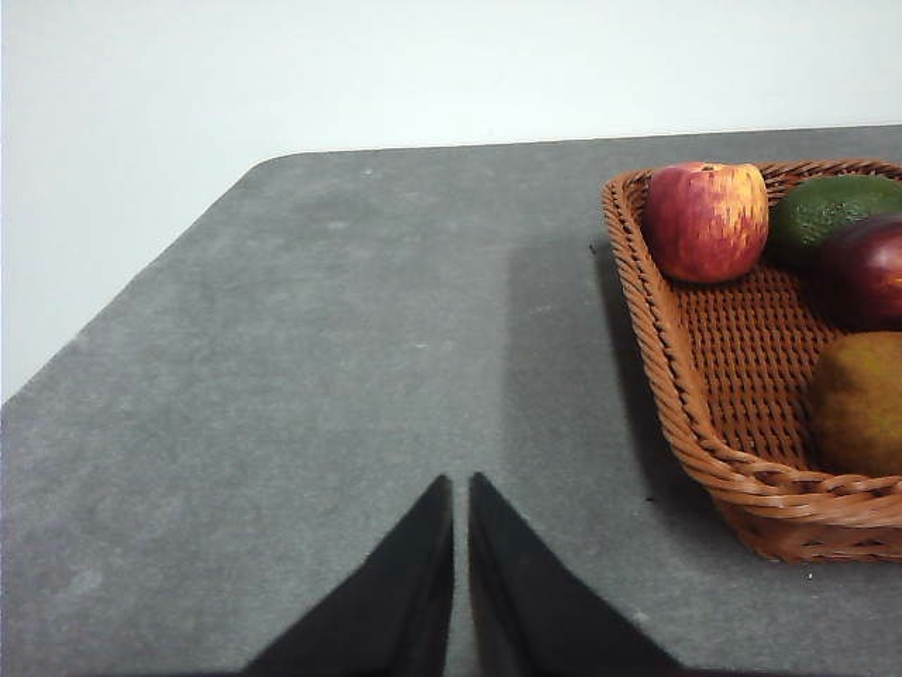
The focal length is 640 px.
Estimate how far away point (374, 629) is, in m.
0.074
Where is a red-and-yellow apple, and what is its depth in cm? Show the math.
Location: (706, 208)
Opposite edges: (705, 162), (705, 281)
Size in the image = 281 - 162 = 119 px
Actual size ~ 6.7 cm
Distance from the camera = focal length * actual size / size in the image = 640 * 6.7 / 119 = 36.0 cm
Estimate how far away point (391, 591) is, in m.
0.082
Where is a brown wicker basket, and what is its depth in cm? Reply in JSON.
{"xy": [730, 349], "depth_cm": 33.7}
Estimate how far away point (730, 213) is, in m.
0.352
